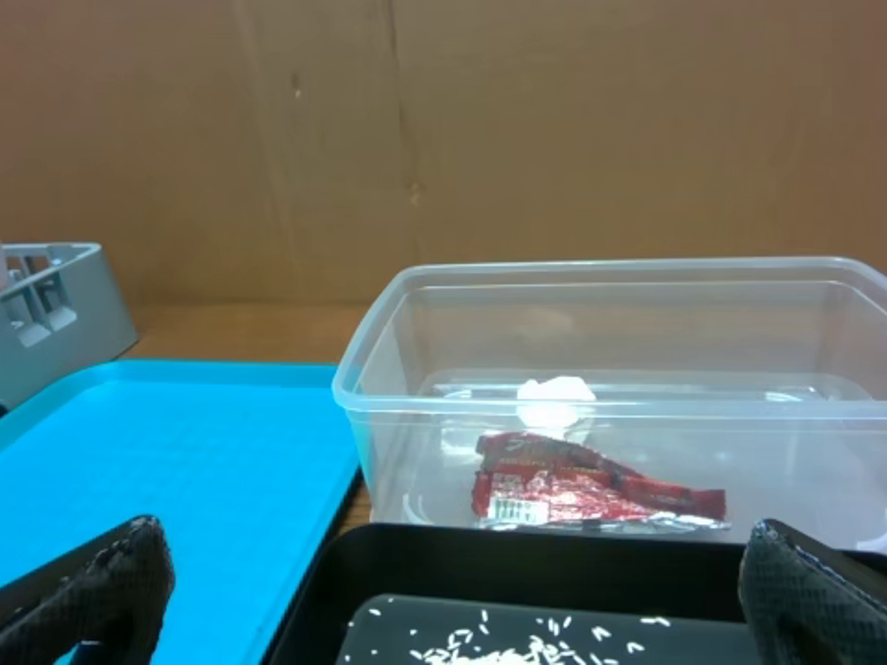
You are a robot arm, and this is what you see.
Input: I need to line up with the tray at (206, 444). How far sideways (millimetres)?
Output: left 184 millimetres
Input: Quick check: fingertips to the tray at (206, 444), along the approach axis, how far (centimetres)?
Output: ~29.2 centimetres
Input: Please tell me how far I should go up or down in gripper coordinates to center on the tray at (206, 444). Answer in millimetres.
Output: down 188 millimetres
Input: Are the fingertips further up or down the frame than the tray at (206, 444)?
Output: down
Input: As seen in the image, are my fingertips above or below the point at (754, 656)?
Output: above
